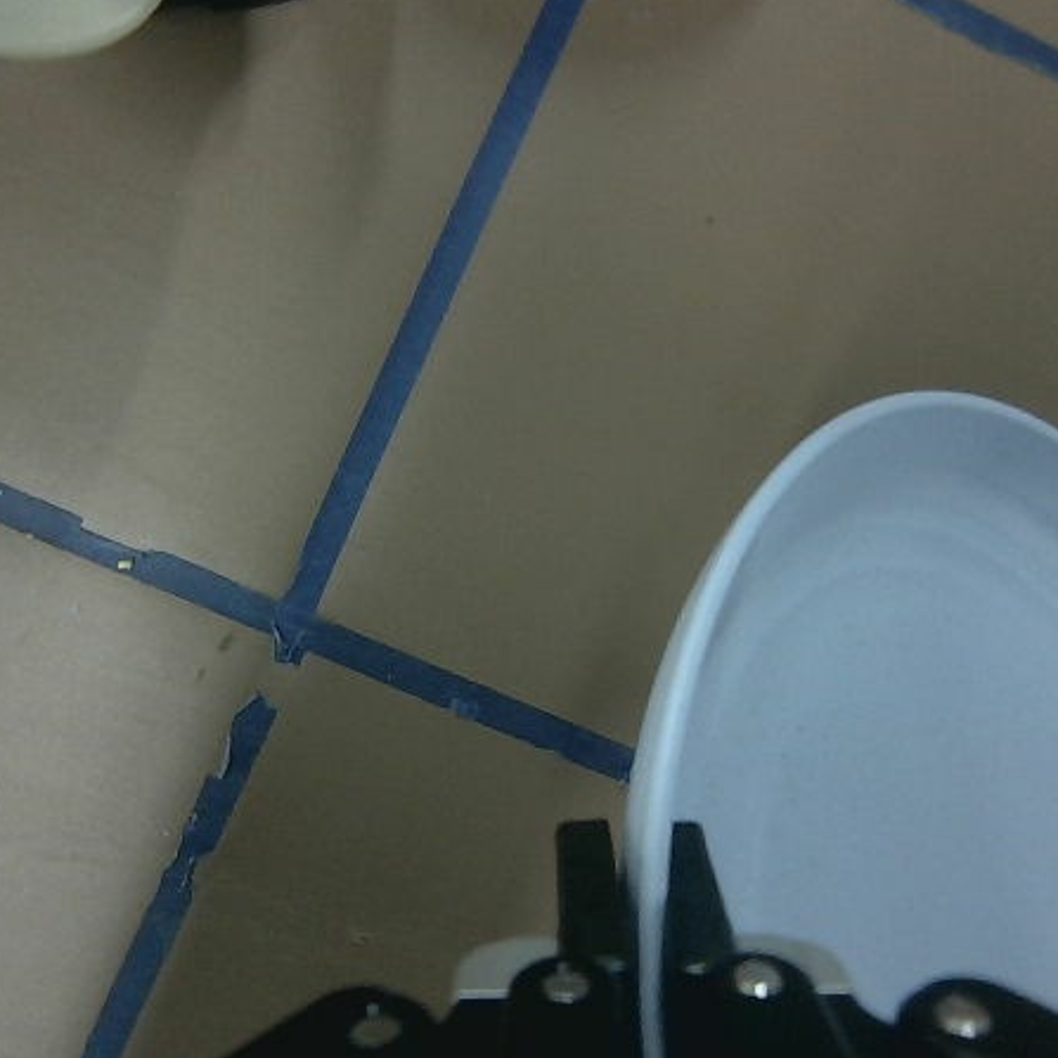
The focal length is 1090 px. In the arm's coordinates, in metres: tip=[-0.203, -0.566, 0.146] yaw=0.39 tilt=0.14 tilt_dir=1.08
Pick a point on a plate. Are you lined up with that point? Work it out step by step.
Plate: pixel (964, 720)
Going straight down, the gripper lands at: (531, 694)
Offset right in the image ≈ 0.078 m
Offset up in the image ≈ 0.011 m (measured parallel to the ground, though from here the point appears below the landing spot)
Image right, in the arm's axes = (cos(yaw), sin(yaw)) = (cos(0.39), sin(0.39)) = (0.925, 0.380)
Image up, in the arm's axes = (-sin(yaw), cos(yaw)) = (-0.380, 0.925)
Move = offset right × image right + offset up × image up = 0.078 × (0.925, 0.380) + 0.011 × (-0.380, 0.925) = (0.068, 0.040) m
New position = tip + move = (-0.203, -0.566) + (0.068, 0.040) = (-0.135, -0.526) m
Length of the move = √(0.068² + 0.040²) = 0.079 m
Lined up (within 0.02 m)? 0.079 ≥ 0.02, so no
